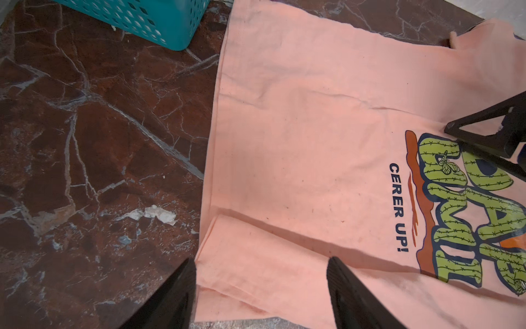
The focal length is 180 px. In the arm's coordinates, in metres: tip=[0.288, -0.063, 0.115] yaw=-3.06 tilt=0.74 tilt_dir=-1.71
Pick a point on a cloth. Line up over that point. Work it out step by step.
Cloth: pixel (337, 173)
Spot straight below the gripper: (241, 242)
Error right in the image ≈ 0.117 m
Error up in the image ≈ 0.072 m
Image right, in the arm's axes = (cos(yaw), sin(yaw)) = (cos(-3.06), sin(-3.06)) = (-0.997, -0.082)
Image up, in the arm's axes = (-sin(yaw), cos(yaw)) = (0.082, -0.997)
Move = error right × image right + error up × image up = 0.117 × (-0.997, -0.082) + 0.072 × (0.082, -0.997) = (-0.111, -0.081) m
Goal = tip + move = (0.288, -0.063) + (-0.111, -0.081) = (0.177, -0.144) m
Length of the move = √((-0.111)² + (-0.081)²) = 0.137 m
Lined up before the move (within 0.02 m)? 0.137 ≥ 0.02, so no
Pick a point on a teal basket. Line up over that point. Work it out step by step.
Teal basket: pixel (163, 21)
Spot straight below the gripper: (241, 242)
Error right in the image ≈ -0.084 m
Error up in the image ≈ 0.191 m
Image right, in the arm's axes = (cos(yaw), sin(yaw)) = (cos(-3.06), sin(-3.06)) = (-0.997, -0.082)
Image up, in the arm's axes = (-sin(yaw), cos(yaw)) = (0.082, -0.997)
Move = error right × image right + error up × image up = -0.084 × (-0.997, -0.082) + 0.191 × (0.082, -0.997) = (0.099, -0.184) m
Goal = tip + move = (0.288, -0.063) + (0.099, -0.184) = (0.387, -0.247) m
Length of the move = √(0.099² + (-0.184)²) = 0.209 m
Lined up before the move (within 0.02 m)? 0.209 ≥ 0.02, so no
